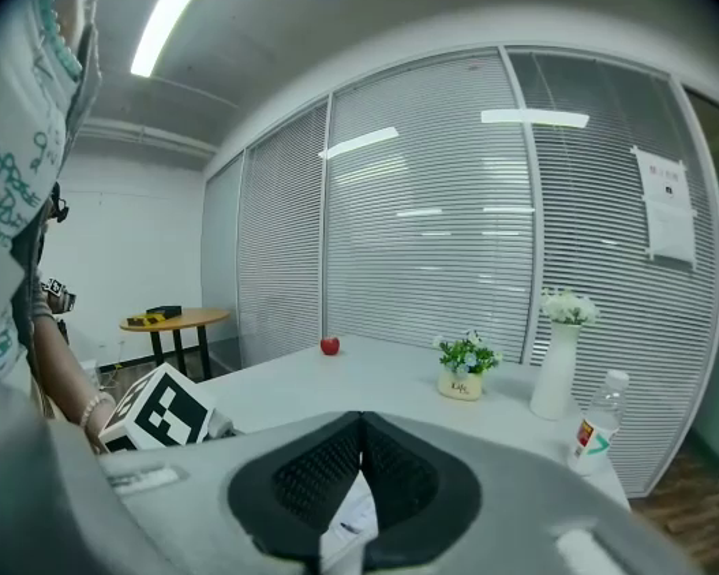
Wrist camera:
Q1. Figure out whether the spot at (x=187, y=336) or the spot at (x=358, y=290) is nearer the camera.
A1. spot at (x=358, y=290)

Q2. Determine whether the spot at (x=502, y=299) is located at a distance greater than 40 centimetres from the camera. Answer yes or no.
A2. Yes.

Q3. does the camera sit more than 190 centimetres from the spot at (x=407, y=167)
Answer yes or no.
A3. No.

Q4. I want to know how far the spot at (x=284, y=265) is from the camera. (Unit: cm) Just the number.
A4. 151.6

